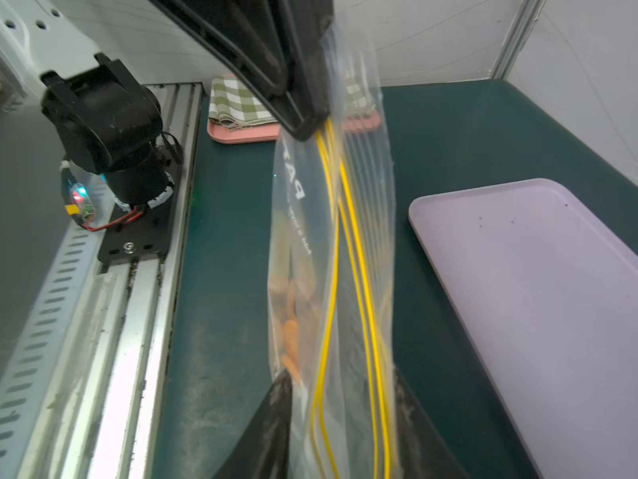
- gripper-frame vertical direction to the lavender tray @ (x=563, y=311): Down.
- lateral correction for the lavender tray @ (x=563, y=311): Right.
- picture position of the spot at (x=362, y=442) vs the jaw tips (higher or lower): Lower.
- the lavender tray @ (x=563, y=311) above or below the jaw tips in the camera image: Above.
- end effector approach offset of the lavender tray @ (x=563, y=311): 18.1 cm.
